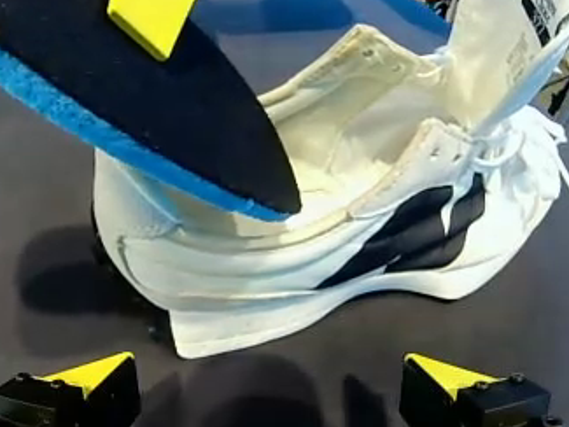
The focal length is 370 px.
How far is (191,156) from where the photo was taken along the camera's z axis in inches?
2.72

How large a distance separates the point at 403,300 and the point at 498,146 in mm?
102

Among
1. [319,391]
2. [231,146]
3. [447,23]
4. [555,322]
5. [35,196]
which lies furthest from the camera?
[447,23]

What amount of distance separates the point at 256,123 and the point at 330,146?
7.1 cm

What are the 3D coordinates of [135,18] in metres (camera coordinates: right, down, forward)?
(-0.034, -0.046, 0.073)

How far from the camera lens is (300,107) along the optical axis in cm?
16.1

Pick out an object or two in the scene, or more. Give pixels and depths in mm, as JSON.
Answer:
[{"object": "insole", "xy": [49, 2], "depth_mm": 47}]

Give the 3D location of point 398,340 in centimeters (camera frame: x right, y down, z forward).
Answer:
(6.3, 6.9, 18.8)

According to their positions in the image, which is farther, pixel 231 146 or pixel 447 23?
pixel 447 23

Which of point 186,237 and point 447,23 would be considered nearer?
point 186,237

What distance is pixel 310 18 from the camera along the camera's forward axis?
385mm

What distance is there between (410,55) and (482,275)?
131mm

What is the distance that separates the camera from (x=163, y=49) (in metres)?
0.082

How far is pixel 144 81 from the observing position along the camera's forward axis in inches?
2.70

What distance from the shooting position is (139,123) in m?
0.058

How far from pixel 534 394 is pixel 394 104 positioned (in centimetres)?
14.7

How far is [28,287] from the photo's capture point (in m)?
0.189

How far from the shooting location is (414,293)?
0.670ft
